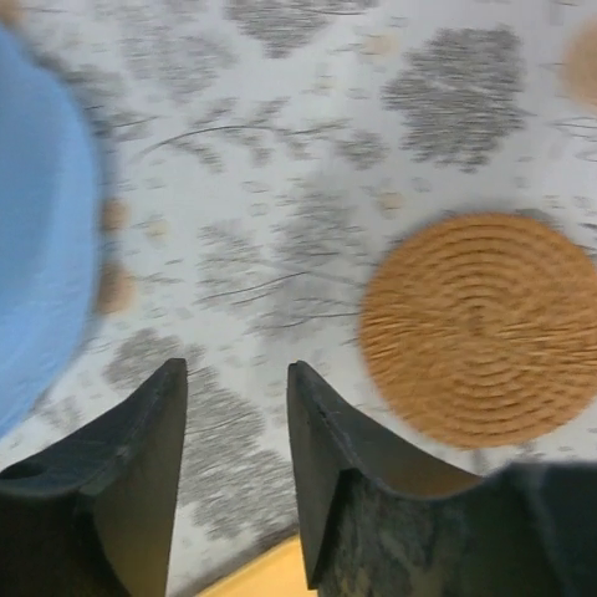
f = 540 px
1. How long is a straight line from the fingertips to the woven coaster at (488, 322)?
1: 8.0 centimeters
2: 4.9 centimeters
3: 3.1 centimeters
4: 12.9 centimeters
4: 12.9 centimeters
